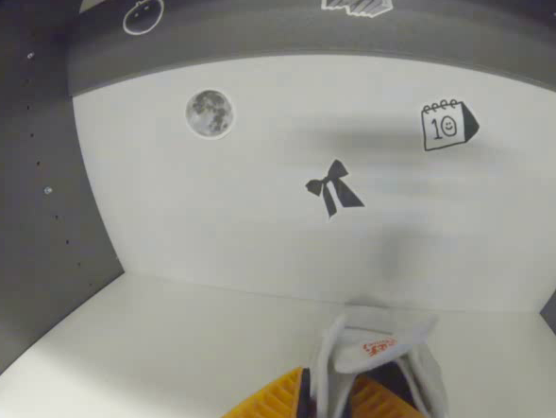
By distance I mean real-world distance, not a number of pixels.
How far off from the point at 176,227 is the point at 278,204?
0.359 ft

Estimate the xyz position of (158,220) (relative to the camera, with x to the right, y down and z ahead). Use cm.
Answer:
(-12.1, 1.0, 28.7)

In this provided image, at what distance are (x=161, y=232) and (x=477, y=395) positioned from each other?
0.33 meters

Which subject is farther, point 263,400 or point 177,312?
point 177,312

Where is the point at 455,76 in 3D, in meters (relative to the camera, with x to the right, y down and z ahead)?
(0.113, -0.109, 0.161)

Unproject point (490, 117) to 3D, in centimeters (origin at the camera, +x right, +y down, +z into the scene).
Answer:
(14.4, -8.1, 16.5)

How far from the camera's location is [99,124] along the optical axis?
0.25 metres

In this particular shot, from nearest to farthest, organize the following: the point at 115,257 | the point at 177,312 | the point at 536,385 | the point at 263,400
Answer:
the point at 263,400 → the point at 536,385 → the point at 177,312 → the point at 115,257

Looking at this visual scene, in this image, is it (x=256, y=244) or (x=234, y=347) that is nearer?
(x=234, y=347)

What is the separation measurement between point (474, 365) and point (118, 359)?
0.31m

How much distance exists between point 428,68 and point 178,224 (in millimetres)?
258

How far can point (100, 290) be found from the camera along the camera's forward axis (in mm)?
305

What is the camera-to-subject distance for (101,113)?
243 mm

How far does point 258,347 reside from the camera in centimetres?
22.8

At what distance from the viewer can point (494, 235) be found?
0.664 ft

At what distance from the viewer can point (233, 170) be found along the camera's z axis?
241 mm

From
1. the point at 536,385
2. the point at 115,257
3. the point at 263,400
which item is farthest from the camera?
the point at 115,257

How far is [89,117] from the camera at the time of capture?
24.8 centimetres

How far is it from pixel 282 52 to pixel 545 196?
237 mm

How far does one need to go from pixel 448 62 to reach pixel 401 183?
11.0 cm

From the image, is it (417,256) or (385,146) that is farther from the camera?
(417,256)

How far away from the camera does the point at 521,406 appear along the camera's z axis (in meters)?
0.12

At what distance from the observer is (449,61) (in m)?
0.16
